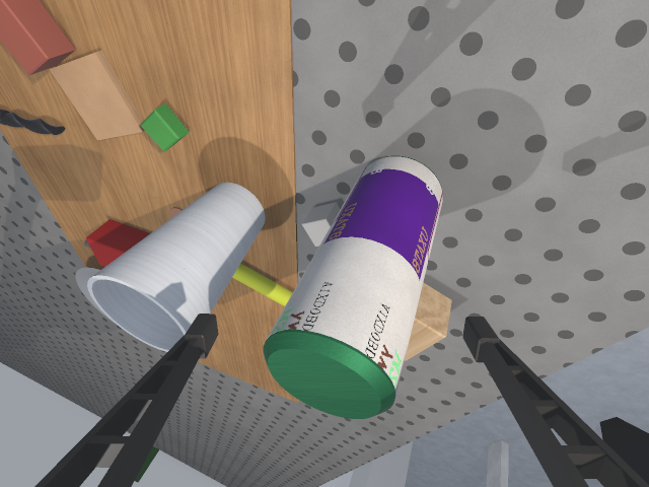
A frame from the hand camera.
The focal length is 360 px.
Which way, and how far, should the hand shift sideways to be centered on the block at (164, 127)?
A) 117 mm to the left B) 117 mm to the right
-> A
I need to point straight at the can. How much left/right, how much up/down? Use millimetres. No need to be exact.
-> 7 mm to the right, 16 mm up
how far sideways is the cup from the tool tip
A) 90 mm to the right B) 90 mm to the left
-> B
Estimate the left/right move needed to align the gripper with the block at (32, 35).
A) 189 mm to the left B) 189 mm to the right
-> A
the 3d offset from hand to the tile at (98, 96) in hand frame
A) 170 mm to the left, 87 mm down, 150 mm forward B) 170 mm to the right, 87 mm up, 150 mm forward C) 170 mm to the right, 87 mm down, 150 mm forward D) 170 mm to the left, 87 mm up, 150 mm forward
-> D
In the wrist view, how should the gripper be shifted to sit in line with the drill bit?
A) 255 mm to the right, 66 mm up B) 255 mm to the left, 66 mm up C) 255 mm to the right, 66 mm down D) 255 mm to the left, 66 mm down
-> B
